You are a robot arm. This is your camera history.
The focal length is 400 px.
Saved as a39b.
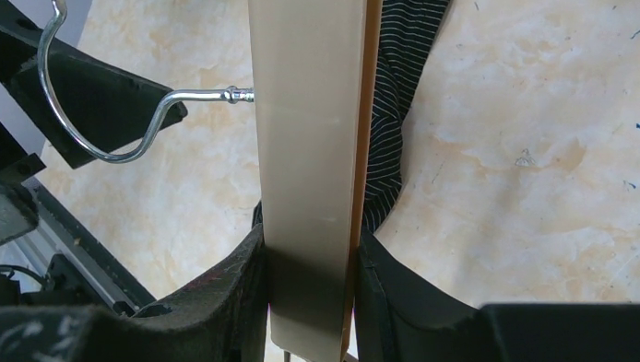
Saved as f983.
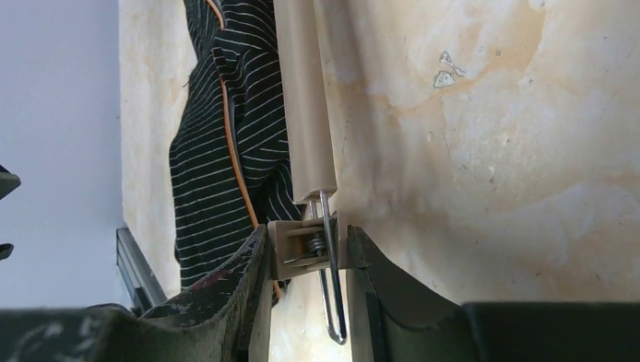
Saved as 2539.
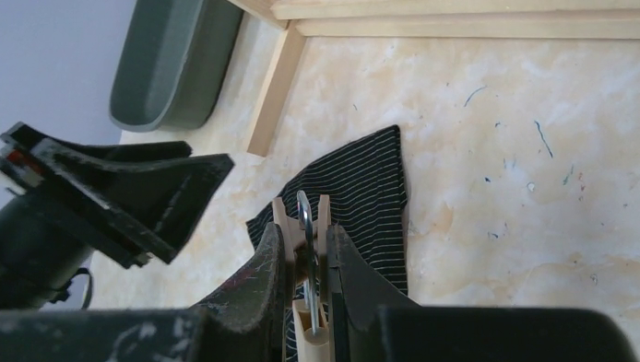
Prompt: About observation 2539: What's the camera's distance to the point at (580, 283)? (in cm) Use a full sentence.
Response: From where the picture was taken, the point at (580, 283) is about 19.8 centimetres away.

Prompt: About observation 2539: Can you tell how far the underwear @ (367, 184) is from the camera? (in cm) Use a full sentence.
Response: Along the camera's viewing axis, the underwear @ (367, 184) is 30.6 centimetres out.

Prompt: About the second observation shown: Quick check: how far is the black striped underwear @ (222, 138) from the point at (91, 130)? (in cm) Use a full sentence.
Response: The distance of the black striped underwear @ (222, 138) from the point at (91, 130) is about 60.9 centimetres.

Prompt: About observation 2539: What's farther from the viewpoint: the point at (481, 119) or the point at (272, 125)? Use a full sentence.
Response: Of the two, the point at (481, 119) and the point at (272, 125), the farther is the point at (272, 125).

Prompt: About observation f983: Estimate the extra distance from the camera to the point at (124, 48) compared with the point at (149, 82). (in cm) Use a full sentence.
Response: Behind the point at (149, 82), at a greater camera distance, sits the point at (124, 48), by 12.0 centimetres.

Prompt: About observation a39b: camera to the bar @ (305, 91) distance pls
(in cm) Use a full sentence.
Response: The estimated depth of the bar @ (305, 91) from the camera is 8.8 centimetres.

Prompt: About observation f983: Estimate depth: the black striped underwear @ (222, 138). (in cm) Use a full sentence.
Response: The photo places the black striped underwear @ (222, 138) at a depth of 19.8 centimetres.

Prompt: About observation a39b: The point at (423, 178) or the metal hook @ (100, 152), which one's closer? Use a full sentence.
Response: Out of the metal hook @ (100, 152) and the point at (423, 178), closest to the camera is the metal hook @ (100, 152).

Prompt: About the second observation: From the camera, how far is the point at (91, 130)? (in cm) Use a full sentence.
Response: Along the camera's viewing axis, the point at (91, 130) is 69.4 centimetres out.

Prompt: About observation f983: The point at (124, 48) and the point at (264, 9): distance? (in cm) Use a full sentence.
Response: In the real scene, the point at (124, 48) and the point at (264, 9) are separated by 49.5 centimetres, point to point.

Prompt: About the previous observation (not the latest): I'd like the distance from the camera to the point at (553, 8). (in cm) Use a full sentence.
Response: Seen from the camera, the point at (553, 8) lies at a depth of 10.2 centimetres.

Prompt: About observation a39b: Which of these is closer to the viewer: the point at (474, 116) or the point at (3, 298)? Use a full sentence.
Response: Of the point at (474, 116) and the point at (3, 298), the lower depth value goes to the point at (474, 116).

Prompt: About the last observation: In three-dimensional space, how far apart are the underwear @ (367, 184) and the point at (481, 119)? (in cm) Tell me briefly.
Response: Straight-line distance, the underwear @ (367, 184) to the point at (481, 119): 9.6 centimetres.

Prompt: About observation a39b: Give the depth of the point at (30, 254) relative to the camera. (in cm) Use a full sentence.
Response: The point at (30, 254) has a depth from the camera of 60.0 centimetres.

